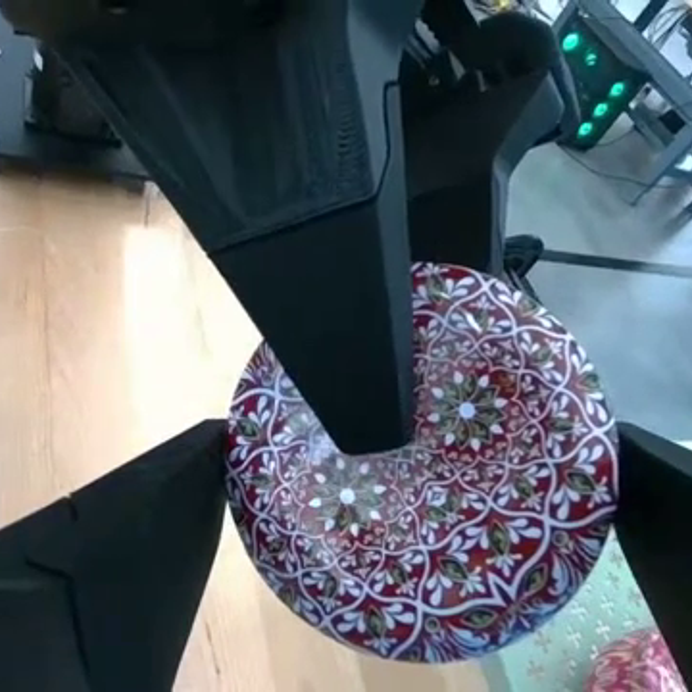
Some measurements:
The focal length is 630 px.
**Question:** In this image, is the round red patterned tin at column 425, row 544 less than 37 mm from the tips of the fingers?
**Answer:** yes

